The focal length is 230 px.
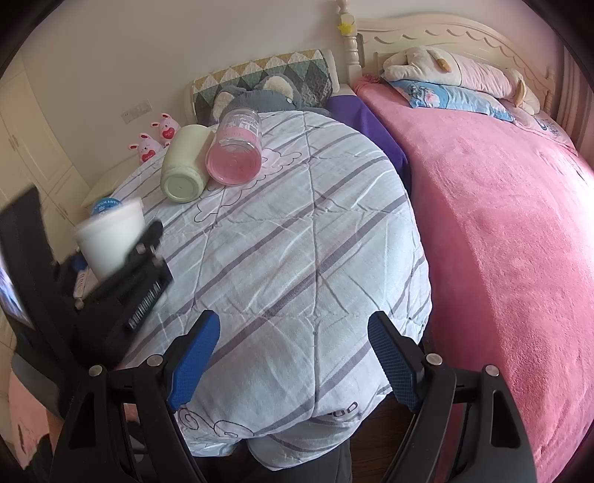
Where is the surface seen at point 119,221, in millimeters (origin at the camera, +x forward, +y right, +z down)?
(132, -127, -24)

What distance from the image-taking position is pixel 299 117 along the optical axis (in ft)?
1.193

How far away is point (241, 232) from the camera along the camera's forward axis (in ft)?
0.723

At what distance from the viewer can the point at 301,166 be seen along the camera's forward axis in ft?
0.882

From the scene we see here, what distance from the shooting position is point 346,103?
2.409 ft

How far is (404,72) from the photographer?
0.669m

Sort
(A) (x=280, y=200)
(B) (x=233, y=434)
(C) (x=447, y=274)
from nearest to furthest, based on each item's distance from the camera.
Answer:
(B) (x=233, y=434), (A) (x=280, y=200), (C) (x=447, y=274)

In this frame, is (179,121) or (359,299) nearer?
(359,299)

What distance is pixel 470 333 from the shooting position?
0.302 metres

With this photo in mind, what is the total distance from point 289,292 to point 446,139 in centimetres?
69.2

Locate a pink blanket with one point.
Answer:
[501, 223]

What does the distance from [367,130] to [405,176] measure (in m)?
0.183

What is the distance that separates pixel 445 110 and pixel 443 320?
0.818m

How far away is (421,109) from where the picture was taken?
64.7 cm

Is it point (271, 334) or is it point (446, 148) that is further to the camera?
point (446, 148)

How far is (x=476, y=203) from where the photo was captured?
1.209ft

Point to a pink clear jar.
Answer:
[236,149]

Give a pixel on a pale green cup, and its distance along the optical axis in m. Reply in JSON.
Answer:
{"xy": [184, 164], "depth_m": 0.242}

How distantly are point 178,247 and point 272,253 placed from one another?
114 mm

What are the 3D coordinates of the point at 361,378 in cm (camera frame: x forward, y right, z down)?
(14.0, 4.8, 8.8)
